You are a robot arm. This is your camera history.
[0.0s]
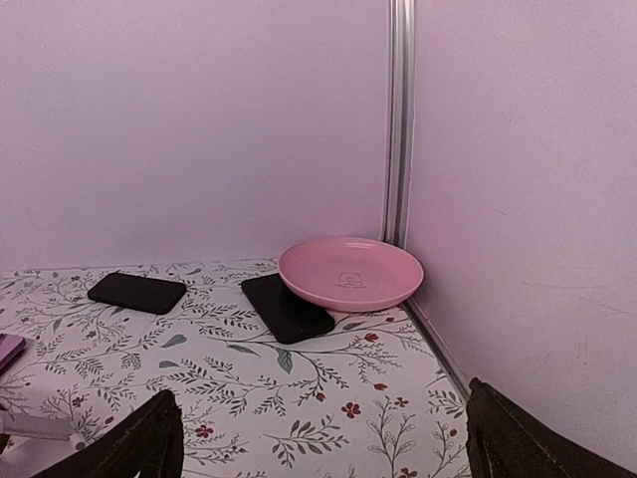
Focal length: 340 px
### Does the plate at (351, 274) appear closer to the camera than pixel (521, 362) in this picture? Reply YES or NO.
NO.

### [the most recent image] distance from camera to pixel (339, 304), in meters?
The depth is 0.374 metres.

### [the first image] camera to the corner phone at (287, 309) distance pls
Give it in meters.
About 0.401 metres from the camera.

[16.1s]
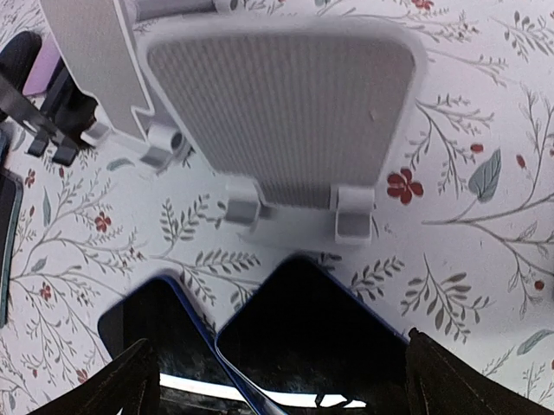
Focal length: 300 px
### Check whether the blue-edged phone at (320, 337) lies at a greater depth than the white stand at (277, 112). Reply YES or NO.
YES.

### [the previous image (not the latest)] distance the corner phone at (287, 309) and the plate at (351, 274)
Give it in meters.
About 0.118 metres, straight-line.

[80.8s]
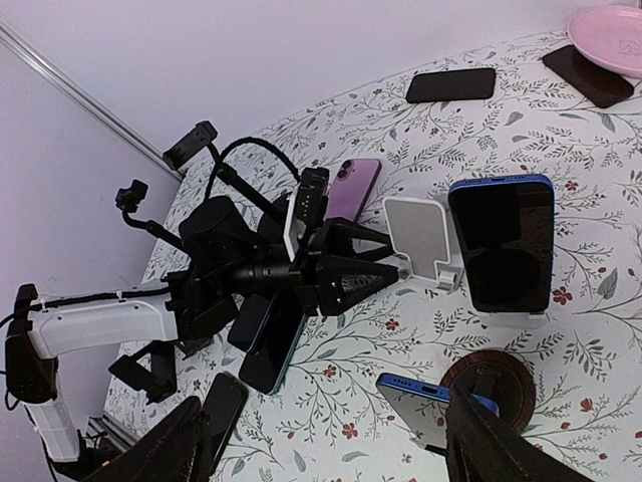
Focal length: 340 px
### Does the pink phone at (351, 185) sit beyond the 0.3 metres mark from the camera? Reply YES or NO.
YES.

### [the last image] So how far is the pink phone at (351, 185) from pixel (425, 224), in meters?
Somewhere around 0.206 metres.

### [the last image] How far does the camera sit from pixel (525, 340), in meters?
It's about 0.266 metres away.

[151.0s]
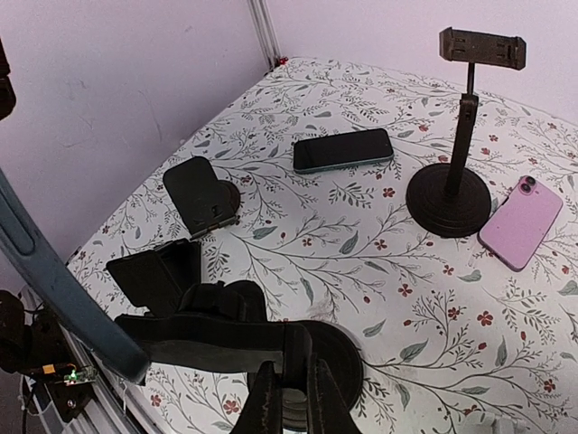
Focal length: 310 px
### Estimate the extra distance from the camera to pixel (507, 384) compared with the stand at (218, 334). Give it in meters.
About 0.116 metres.

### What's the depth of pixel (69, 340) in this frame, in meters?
It's about 0.342 metres away.

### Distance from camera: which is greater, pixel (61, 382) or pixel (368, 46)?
Looks like pixel (368, 46).

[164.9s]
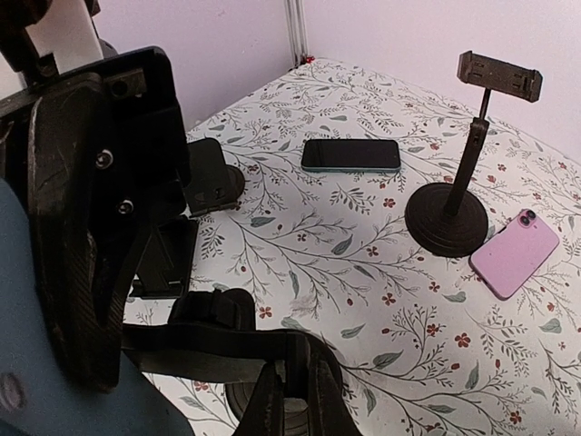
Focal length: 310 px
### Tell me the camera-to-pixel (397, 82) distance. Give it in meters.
About 0.594 metres from the camera.

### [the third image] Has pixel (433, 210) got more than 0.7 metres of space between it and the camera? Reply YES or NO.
NO.

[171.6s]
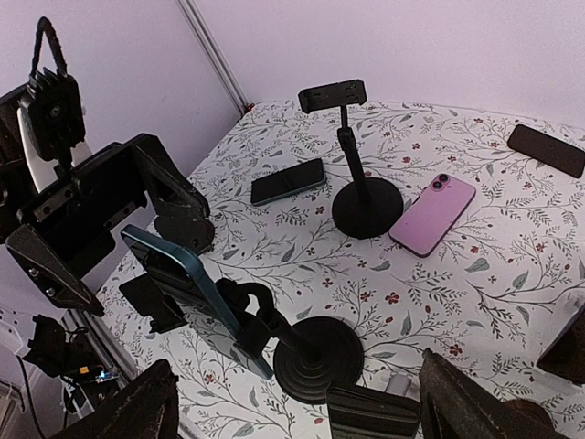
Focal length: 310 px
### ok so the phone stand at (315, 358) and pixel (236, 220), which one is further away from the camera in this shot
Pixel (236, 220).

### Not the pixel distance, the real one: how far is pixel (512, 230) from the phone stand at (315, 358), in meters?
Straight line: 0.312 metres.

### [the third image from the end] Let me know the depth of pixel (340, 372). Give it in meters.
It's roughly 0.257 metres from the lens.

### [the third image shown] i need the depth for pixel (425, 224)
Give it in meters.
Around 0.298 metres.

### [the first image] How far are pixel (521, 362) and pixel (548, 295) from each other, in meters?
Best guess: 0.074 metres.

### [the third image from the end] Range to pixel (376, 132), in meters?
Looks like 0.447 metres.

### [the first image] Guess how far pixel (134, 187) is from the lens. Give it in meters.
0.470 metres or so.

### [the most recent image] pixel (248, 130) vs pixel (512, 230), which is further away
That would be pixel (248, 130).

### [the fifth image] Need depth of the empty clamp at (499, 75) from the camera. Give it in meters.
About 0.200 metres from the camera.

